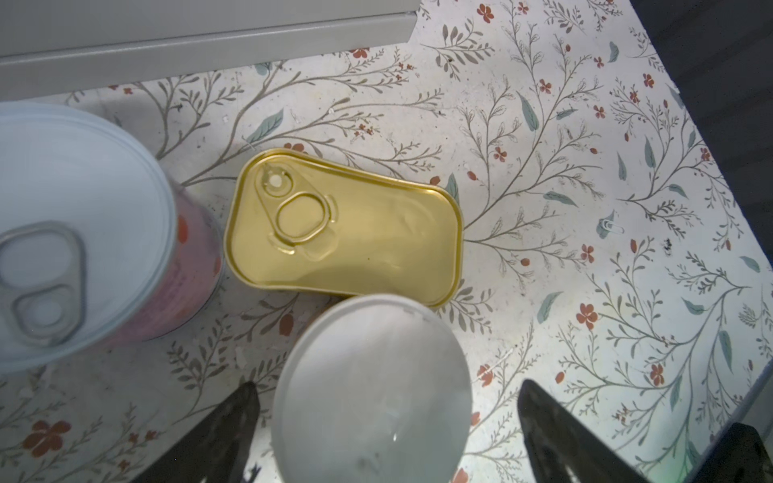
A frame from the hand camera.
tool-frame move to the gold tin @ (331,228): Left 22 millimetres, up 40 millimetres and forward 46 millimetres.
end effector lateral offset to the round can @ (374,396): Left 3 millimetres.
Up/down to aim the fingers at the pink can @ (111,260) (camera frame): Up.
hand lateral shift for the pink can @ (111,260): Left 84 millimetres.
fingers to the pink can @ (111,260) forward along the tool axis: 12 millimetres.
